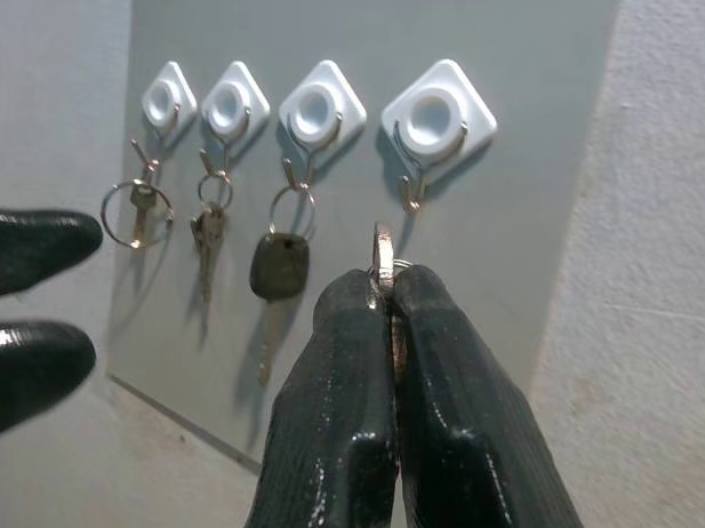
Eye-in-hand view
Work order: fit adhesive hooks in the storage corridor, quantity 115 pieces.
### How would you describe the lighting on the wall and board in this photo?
The lighting is fairly dim and uneven, with soft shadows falling on the board.

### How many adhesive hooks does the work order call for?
The work order calls for 115 pieces.

### Please identify which of the surface at (176, 106) and the surface at (488, 392) is nearest the camera.
The surface at (488, 392)

### Give me the range from the camera to the surface at (515, 207).
Approximately 186 mm

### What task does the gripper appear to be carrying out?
Hanging or removing a key

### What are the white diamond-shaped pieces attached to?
They are attached to a flat grey board.

### Quick check: how far is the surface at (134, 142) from the surface at (626, 136)?
Approximately 289 mm

### How much is the distance from the surface at (176, 106) to the keys seen at (382, 253)?
Approximately 216 mm

